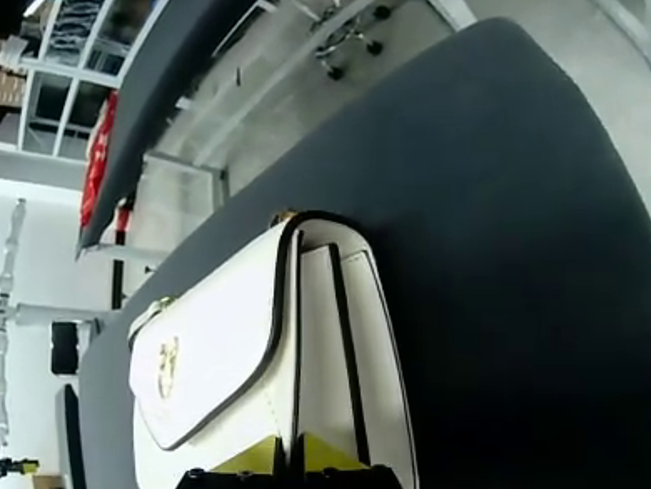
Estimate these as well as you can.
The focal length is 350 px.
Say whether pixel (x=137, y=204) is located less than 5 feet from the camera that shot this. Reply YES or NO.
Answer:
NO.
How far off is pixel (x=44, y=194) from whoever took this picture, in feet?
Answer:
About 9 feet.
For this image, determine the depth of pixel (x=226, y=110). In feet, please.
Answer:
About 7 feet.
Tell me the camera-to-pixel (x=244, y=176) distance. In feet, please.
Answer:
About 6 feet.
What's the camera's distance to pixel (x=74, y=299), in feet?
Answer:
About 9 feet.
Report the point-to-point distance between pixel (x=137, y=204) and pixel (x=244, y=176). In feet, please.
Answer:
About 7 feet.
